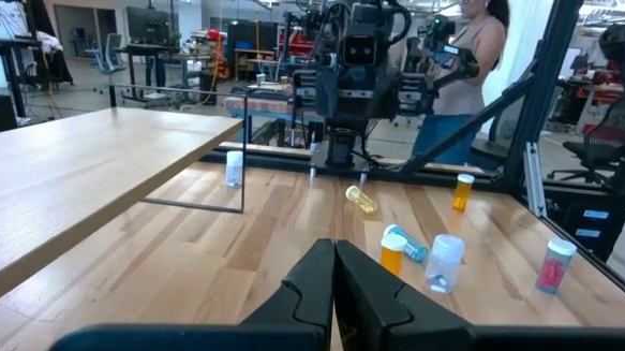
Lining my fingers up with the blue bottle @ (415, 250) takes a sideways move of 0.13 metres to the right.
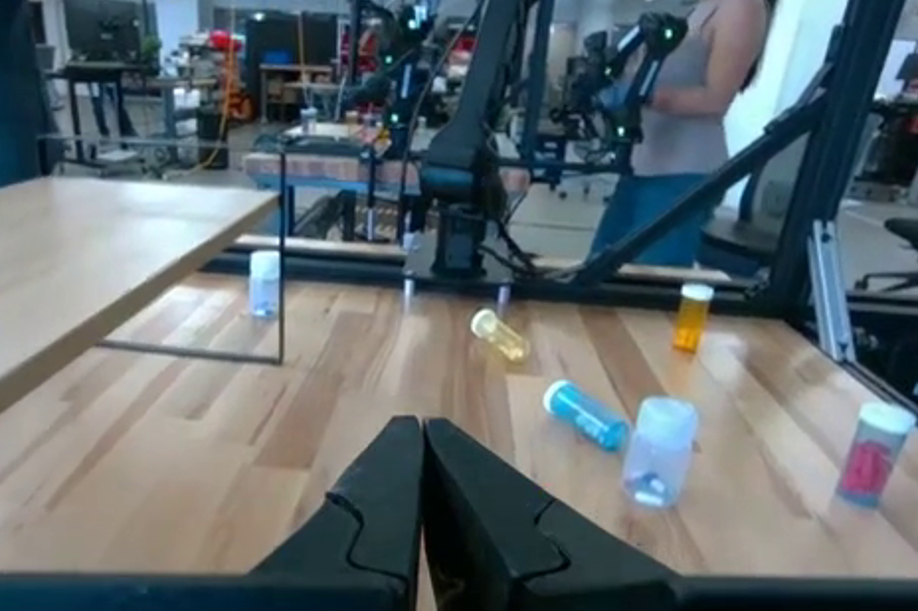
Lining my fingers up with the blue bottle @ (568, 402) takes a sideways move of 0.13 metres to the right.
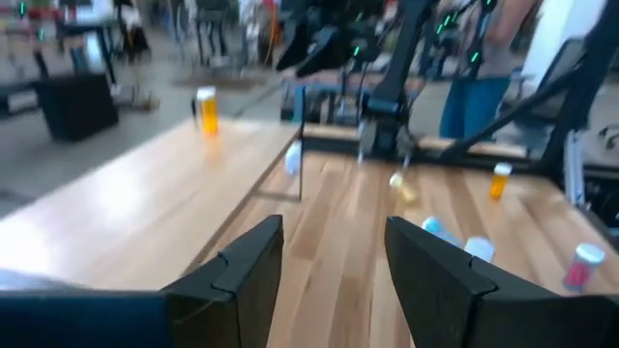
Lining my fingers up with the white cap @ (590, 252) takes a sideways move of 0.34 metres to the right.
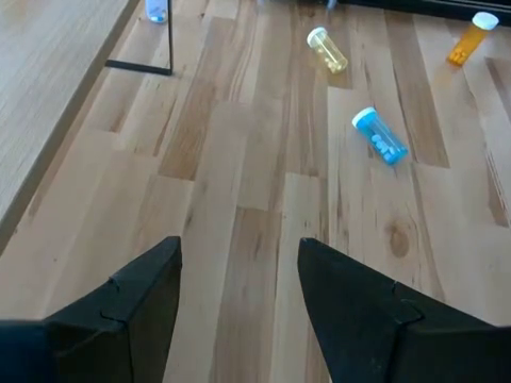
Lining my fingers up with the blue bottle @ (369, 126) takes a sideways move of 0.16 metres to the right.
